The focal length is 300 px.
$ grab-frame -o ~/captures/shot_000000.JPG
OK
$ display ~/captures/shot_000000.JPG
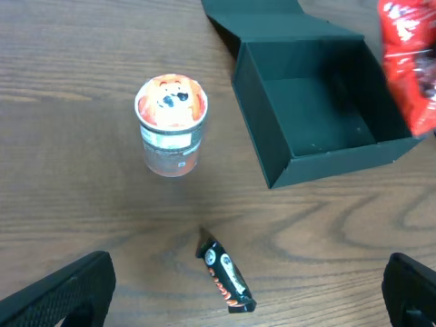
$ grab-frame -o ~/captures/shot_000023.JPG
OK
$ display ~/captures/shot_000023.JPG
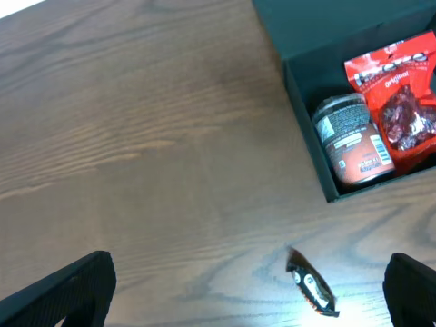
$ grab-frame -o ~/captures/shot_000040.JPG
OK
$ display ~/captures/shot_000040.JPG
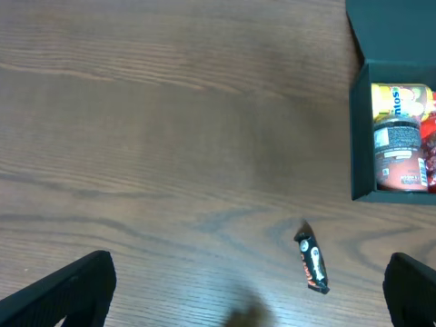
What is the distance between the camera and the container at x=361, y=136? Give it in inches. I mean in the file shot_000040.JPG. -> ~15.7 inches
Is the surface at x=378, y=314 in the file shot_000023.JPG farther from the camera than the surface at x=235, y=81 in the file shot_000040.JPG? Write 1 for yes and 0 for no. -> 0
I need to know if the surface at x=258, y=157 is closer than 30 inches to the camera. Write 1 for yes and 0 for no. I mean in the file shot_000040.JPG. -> 1
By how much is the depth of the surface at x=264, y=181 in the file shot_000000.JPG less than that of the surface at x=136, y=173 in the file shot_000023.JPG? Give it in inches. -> 3.5 inches
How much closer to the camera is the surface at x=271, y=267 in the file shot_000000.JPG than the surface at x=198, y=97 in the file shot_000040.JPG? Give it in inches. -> 6.5 inches
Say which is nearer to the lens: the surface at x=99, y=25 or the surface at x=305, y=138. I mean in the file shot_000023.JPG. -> the surface at x=305, y=138
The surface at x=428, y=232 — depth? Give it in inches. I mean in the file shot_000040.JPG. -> ~15.3 inches
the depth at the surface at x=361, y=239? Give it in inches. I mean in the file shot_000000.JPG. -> ~14.1 inches
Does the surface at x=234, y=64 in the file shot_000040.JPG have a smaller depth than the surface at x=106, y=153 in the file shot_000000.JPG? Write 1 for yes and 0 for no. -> 0
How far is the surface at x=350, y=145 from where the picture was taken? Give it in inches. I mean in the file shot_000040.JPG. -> ~17.2 inches
